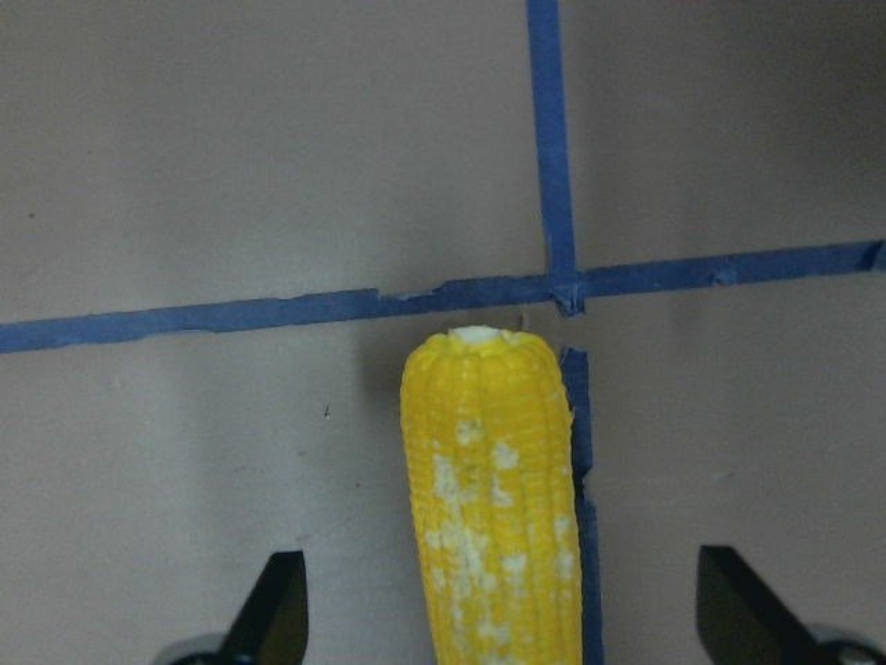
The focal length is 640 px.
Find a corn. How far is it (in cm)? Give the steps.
Location: (485, 409)
Opposite edges: (411, 502), (573, 493)
Apparent size = sqrt((573 - 411)**2 + (502 - 493)**2) = 162 px
Physical size ~ 4.7 cm
Distance from the camera = focal length * physical size / apparent size = 640 * 4.7 / 162 = 18.6 cm
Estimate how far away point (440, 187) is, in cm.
20.6
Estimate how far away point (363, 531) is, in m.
0.229
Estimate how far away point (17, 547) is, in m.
0.231
